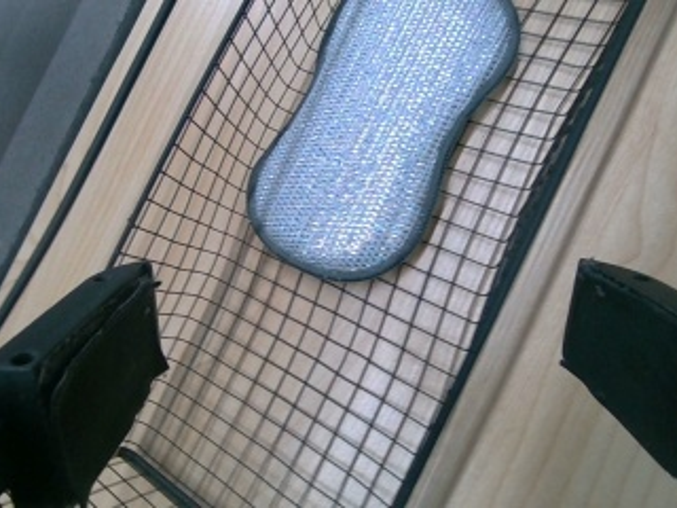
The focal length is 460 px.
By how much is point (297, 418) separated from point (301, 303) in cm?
6.0

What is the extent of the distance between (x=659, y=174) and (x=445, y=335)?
0.12 m

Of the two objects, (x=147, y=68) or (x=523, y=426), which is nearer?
(x=523, y=426)

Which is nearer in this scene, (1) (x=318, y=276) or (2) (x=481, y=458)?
(2) (x=481, y=458)

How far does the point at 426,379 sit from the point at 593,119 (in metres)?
0.14

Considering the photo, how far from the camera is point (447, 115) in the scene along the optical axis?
0.741 feet

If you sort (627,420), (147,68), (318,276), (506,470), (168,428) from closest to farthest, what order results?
(627,420), (506,470), (318,276), (168,428), (147,68)

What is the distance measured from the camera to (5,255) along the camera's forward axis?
113.4 centimetres

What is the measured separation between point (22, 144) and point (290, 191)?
4.276 ft

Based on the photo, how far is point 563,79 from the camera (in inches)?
9.00

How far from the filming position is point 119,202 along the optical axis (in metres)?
0.31

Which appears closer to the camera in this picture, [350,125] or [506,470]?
[506,470]

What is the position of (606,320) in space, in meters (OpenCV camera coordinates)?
(0.050, 0.012, 0.088)

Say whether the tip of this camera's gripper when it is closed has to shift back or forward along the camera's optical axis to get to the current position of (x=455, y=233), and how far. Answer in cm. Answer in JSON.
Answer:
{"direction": "forward", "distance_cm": 11.7}

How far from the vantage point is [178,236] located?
28.4 cm

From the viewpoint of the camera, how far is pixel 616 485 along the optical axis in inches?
7.51

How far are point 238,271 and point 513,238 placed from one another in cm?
14.9

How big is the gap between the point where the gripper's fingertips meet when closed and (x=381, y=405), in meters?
0.13

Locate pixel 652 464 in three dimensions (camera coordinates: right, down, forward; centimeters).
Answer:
(12.4, 8.4, 18.9)

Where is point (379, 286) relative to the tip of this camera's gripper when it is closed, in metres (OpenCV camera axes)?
(0.018, 0.009, 0.124)

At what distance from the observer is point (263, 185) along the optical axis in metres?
0.25

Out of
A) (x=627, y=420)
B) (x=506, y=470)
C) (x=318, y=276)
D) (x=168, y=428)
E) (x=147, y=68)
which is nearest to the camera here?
(x=627, y=420)

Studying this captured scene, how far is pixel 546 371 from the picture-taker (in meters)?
0.21

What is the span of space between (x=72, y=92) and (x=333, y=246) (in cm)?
125.4

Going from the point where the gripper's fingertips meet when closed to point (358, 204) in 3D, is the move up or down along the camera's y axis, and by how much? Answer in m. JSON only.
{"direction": "up", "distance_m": 0.032}

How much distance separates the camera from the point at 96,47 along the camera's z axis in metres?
1.18

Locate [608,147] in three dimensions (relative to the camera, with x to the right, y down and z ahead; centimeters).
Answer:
(12.3, -4.9, 21.6)
